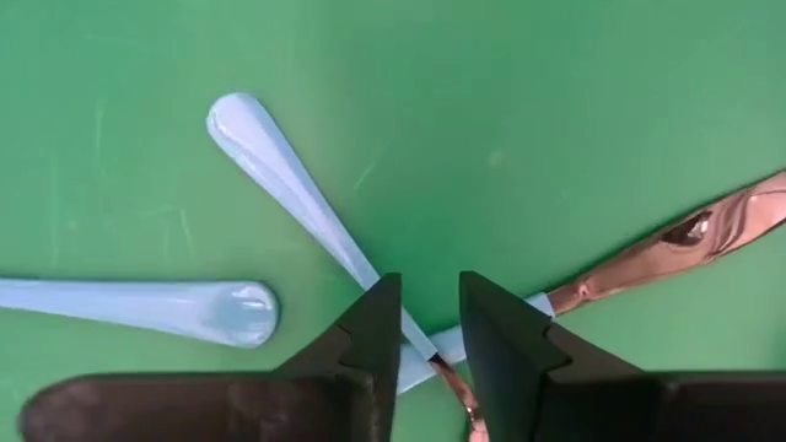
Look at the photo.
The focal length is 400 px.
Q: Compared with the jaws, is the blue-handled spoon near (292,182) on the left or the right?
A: The blue-handled spoon near (292,182)? left.
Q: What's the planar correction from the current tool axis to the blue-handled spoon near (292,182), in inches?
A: Move the gripper 1.8 in to the left and 0.9 in up.
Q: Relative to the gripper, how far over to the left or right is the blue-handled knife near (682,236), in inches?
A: Close to 3.7 in to the right.
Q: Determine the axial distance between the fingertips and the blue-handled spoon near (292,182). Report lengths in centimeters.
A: About 3.5 cm.
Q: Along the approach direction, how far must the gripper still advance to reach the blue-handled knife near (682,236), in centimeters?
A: I'd say 3.9 cm.
